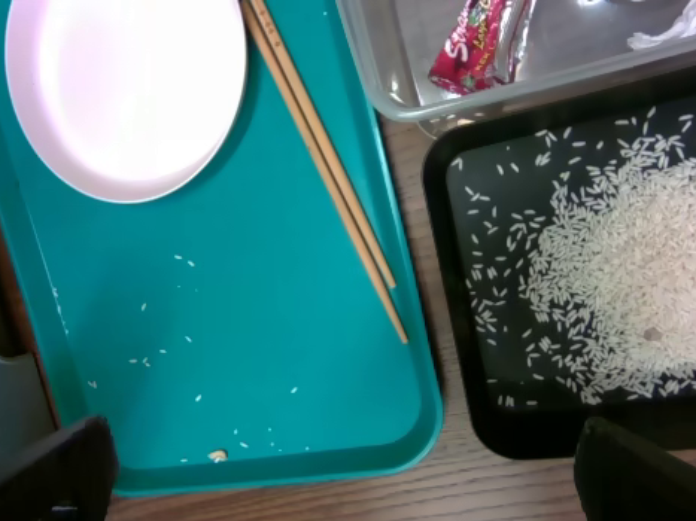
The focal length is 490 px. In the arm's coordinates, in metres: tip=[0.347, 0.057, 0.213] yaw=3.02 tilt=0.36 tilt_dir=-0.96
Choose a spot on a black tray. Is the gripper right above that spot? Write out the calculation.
Black tray: at (458, 298)
Where the gripper would land: (428, 267)
Error right in the picture ≈ 0.018 m
Error up in the picture ≈ -0.018 m
Picture right, in the arm's axes = (cos(yaw), sin(yaw)) = (cos(3.02), sin(3.02)) = (-0.993, 0.121)
Picture up, in the arm's axes = (-sin(yaw), cos(yaw)) = (-0.121, -0.993)
Move = error right * picture right + error up * picture up = 0.018 * (-0.993, 0.121) + (-0.018) * (-0.121, -0.993) = (-0.016, 0.020) m
New position = tip + move = (0.347, 0.057) + (-0.016, 0.020) = (0.331, 0.077) m
Distance to move = sqrt((-0.016)^2 + 0.020^2) = 0.026 m
Lined up (within 0.02 m)? 0.026 >= 0.02, so no
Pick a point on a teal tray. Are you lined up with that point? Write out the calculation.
Teal tray: at (303, 389)
Where the gripper would land: (428, 267)
Error right in the picture ≈ -0.084 m
Error up in the picture ≈ -0.090 m
Picture right, in the arm's axes = (cos(yaw), sin(yaw)) = (cos(3.02), sin(3.02)) = (-0.993, 0.121)
Picture up, in the arm's axes = (-sin(yaw), cos(yaw)) = (-0.121, -0.993)
Move = error right * picture right + error up * picture up = -0.084 * (-0.993, 0.121) + (-0.090) * (-0.121, -0.993) = (0.094, 0.079) m
New position = tip + move = (0.347, 0.057) + (0.094, 0.079) = (0.441, 0.136) m
Distance to move = sqrt(0.094^2 + 0.079^2) = 0.123 m
Lined up (within 0.02 m)? 0.123 >= 0.02, so no
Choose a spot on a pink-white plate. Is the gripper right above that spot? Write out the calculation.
Pink-white plate: at (125, 90)
Where the gripper would land: (428, 267)
Error right in the picture ≈ -0.213 m
Error up in the picture ≈ 0.116 m
Picture right, in the arm's axes = (cos(yaw), sin(yaw)) = (cos(3.02), sin(3.02)) = (-0.993, 0.121)
Picture up, in the arm's axes = (-sin(yaw), cos(yaw)) = (-0.121, -0.993)
Move = error right * picture right + error up * picture up = -0.213 * (-0.993, 0.121) + 0.116 * (-0.121, -0.993) = (0.197, -0.141) m
New position = tip + move = (0.347, 0.057) + (0.197, -0.141) = (0.544, -0.084) m
Distance to move = sqrt(0.197^2 + (-0.141)^2) = 0.242 m
Lined up (within 0.02 m)? 0.242 >= 0.02, so no
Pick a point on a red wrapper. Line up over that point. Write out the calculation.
Red wrapper: at (476, 43)
Where the gripper would land: (428, 267)
Error right in the picture ≈ 0.023 m
Error up in the picture ≈ 0.127 m
Picture right, in the arm's axes = (cos(yaw), sin(yaw)) = (cos(3.02), sin(3.02)) = (-0.993, 0.121)
Picture up, in the arm's axes = (-sin(yaw), cos(yaw)) = (-0.121, -0.993)
Move = error right * picture right + error up * picture up = 0.023 * (-0.993, 0.121) + 0.127 * (-0.121, -0.993) = (-0.038, -0.123) m
New position = tip + move = (0.347, 0.057) + (-0.038, -0.123) = (0.309, -0.066) m
Distance to move = sqrt((-0.038)^2 + (-0.123)^2) = 0.129 m
Lined up to begin with (within 0.02 m)? 0.129 >= 0.02, so no
